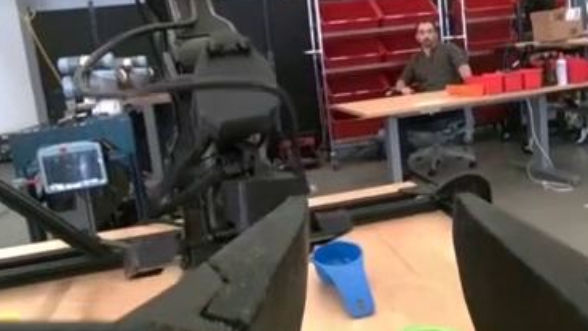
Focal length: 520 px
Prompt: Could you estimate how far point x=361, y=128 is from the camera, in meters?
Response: 4.117 meters

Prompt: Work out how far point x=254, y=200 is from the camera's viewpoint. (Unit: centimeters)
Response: 40.1 centimeters

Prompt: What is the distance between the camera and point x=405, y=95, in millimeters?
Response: 3484 millimeters

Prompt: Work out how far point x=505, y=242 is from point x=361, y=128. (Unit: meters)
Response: 4.080 meters

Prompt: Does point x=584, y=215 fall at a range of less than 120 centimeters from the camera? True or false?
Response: False

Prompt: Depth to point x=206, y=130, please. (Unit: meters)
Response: 0.401 meters

